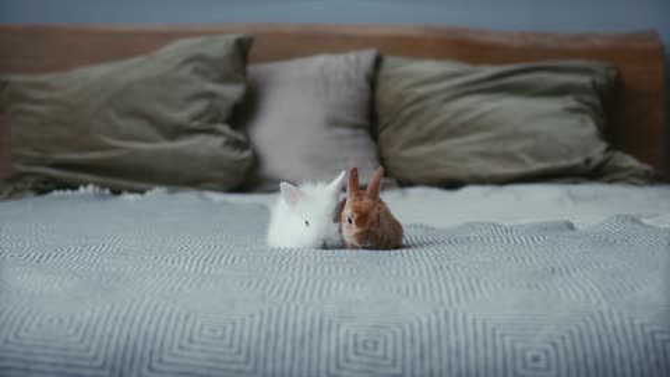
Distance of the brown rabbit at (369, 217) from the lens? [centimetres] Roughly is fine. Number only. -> 180
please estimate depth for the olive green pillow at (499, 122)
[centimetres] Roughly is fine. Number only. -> 270
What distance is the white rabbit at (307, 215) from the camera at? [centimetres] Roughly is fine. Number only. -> 186
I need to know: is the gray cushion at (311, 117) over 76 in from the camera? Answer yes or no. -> yes
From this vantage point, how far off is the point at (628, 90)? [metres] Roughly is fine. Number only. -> 2.97
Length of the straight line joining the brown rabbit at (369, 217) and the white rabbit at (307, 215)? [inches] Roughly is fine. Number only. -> 5
